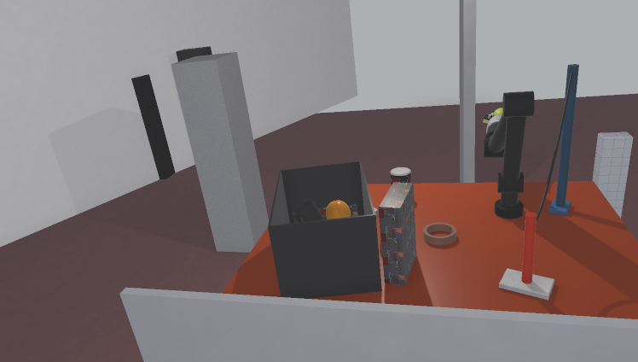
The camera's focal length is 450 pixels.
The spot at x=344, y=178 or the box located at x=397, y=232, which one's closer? Pretty sure it's the box located at x=397, y=232.
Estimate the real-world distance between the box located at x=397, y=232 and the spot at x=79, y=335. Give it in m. That's roughly 2.01 m.
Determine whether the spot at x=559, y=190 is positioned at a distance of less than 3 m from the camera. yes
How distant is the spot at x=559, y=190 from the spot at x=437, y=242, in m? approx 0.43 m
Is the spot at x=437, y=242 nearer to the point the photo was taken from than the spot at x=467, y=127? yes
